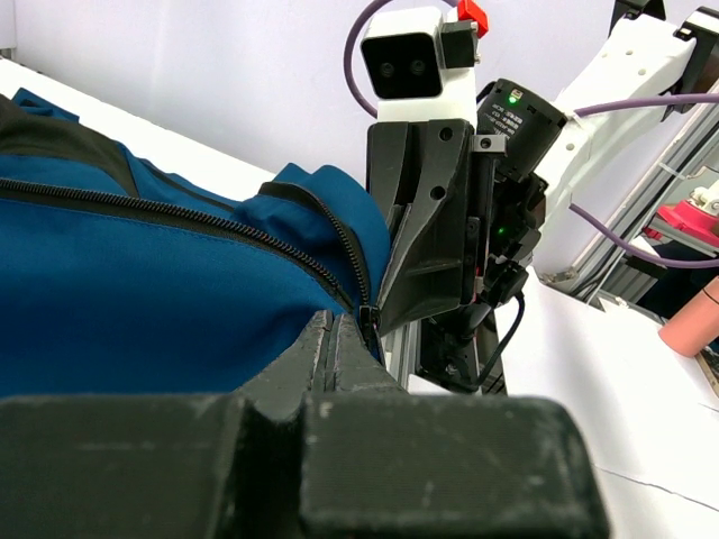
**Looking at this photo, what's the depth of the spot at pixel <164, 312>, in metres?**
Around 0.152 m.

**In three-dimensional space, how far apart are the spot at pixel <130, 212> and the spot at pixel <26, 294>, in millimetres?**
Around 44 mm.

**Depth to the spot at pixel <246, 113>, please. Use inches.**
Around 28.7 in.

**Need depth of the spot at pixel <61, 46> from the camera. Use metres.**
Around 0.726 m.

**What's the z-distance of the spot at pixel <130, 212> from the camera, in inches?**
Around 6.3 in.

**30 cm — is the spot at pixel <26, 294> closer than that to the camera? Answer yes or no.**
Yes.

